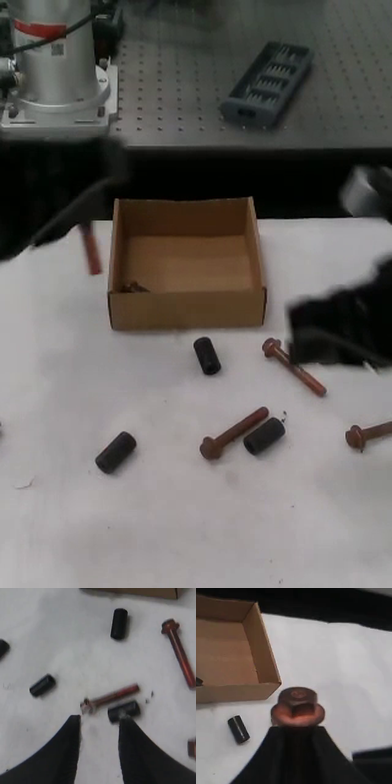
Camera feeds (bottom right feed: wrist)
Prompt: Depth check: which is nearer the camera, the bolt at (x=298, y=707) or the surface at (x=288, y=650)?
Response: bolt at (x=298, y=707)

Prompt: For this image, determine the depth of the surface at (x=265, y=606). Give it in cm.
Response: 55.3

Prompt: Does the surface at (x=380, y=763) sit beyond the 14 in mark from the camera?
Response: No

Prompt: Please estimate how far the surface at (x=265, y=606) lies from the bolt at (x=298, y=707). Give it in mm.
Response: 485

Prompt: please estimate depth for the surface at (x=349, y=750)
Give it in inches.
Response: 18.7

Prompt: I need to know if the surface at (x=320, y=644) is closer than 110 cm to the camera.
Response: Yes

